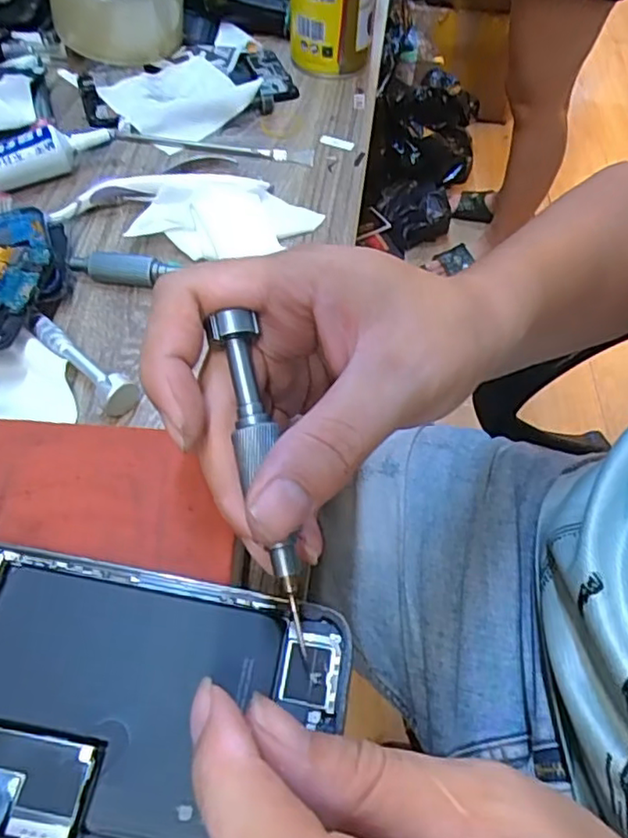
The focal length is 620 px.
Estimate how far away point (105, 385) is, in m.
0.293
